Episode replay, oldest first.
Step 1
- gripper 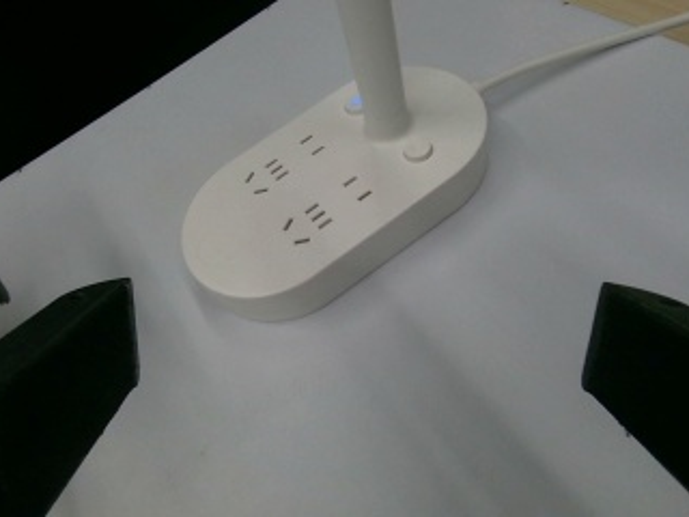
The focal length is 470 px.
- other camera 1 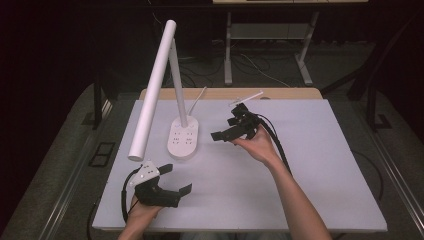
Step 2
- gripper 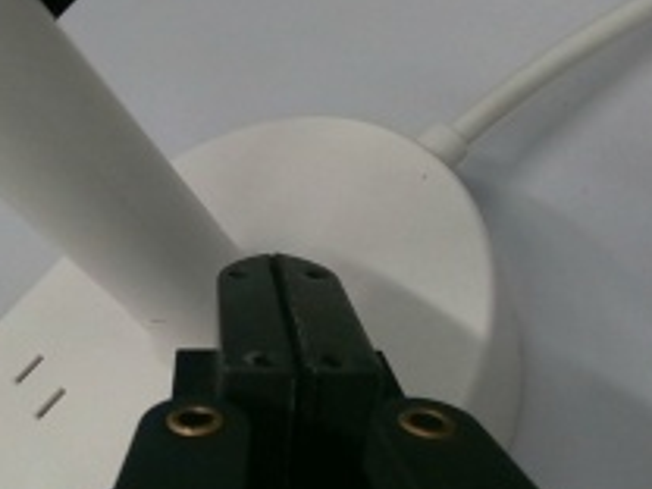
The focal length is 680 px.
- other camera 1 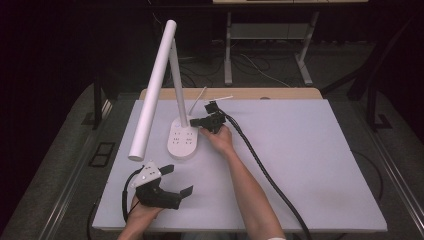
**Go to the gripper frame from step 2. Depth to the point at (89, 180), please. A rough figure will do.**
92 mm

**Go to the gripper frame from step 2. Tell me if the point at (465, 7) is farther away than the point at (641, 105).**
Yes

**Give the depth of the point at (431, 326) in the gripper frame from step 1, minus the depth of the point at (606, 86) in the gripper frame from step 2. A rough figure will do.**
54 mm

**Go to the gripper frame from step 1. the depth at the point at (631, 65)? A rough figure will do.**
282 mm

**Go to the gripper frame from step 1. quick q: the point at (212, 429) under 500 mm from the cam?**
Yes

